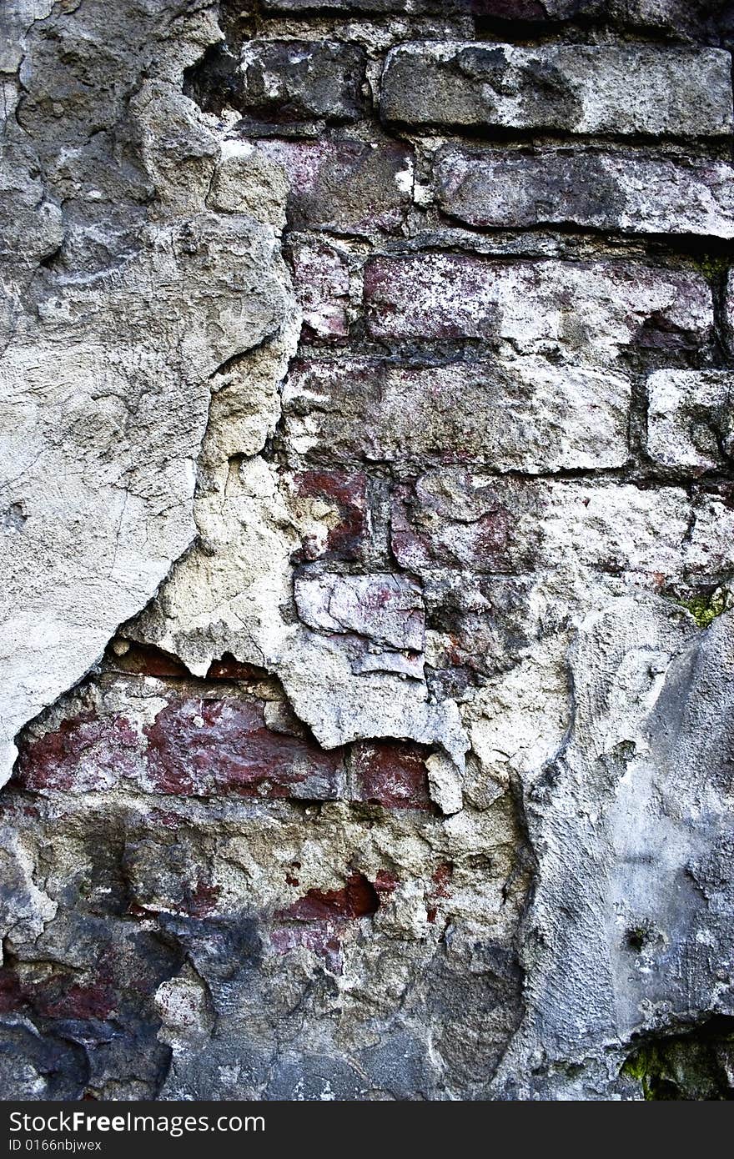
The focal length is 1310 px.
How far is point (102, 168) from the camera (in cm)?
88.3
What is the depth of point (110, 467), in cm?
88.4
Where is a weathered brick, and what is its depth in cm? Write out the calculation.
Pixel: (457, 413)
Endpoints: (283, 407), (624, 418)
Apparent span = sqrt((624 - 283)^2 + (418 - 407)^2) = 341 px
Physical span: about 23.3 cm
Depth = focal length * physical span / apparent span = 1310 * 23.3 / 341 = 89.5 cm
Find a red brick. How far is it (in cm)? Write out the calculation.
Pixel: (233, 752)
Endpoints: (148, 736), (335, 773)
Apparent span = sqrt((335 - 148)^2 + (773 - 736)^2) = 191 px
Physical span: about 13.1 cm
Depth = focal length * physical span / apparent span = 1310 * 13.1 / 191 = 89.8 cm
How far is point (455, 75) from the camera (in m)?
0.894
